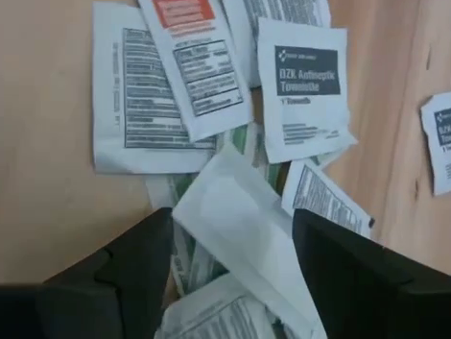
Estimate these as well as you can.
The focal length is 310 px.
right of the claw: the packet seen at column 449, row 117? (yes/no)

yes

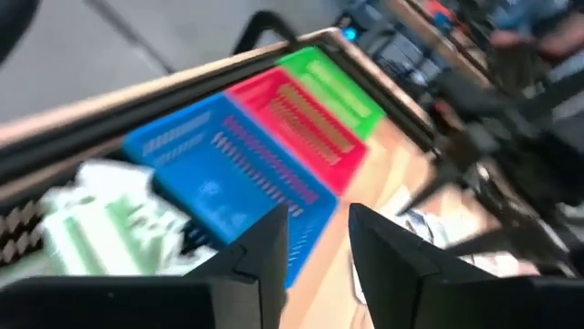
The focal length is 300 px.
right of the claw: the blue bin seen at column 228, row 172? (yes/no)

no

